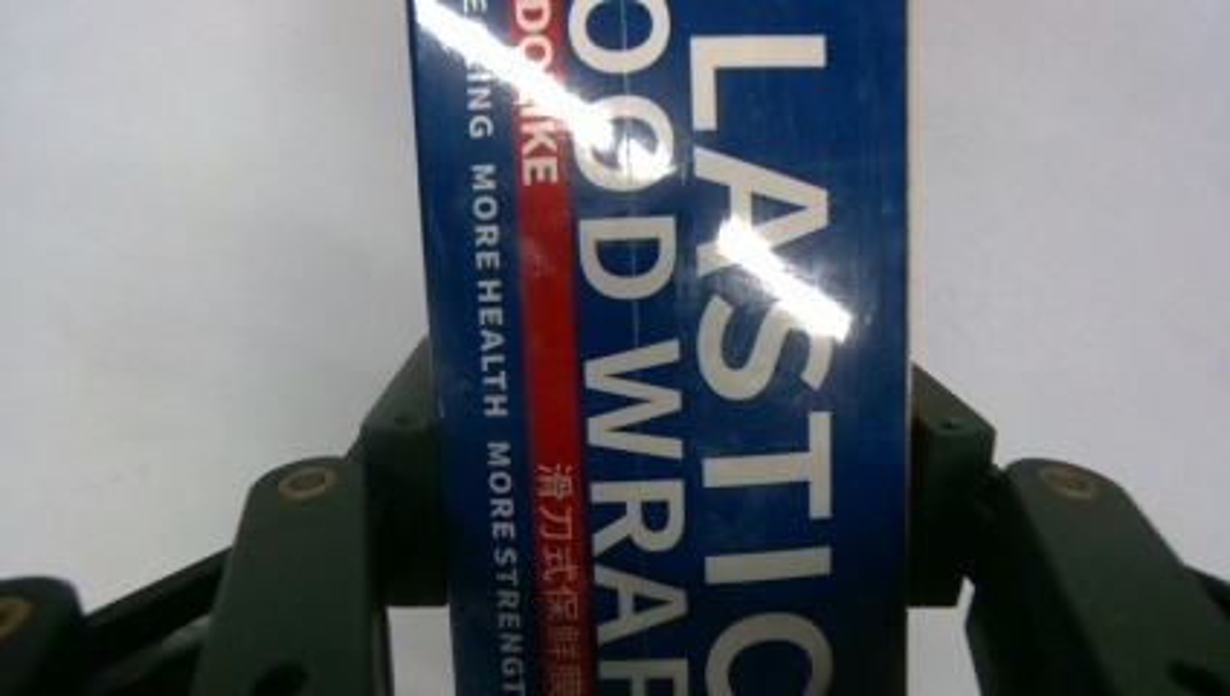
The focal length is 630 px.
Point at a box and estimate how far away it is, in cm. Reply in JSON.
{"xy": [662, 137], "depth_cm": 6.6}
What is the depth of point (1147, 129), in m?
0.15
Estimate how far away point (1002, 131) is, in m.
0.15
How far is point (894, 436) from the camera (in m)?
0.07
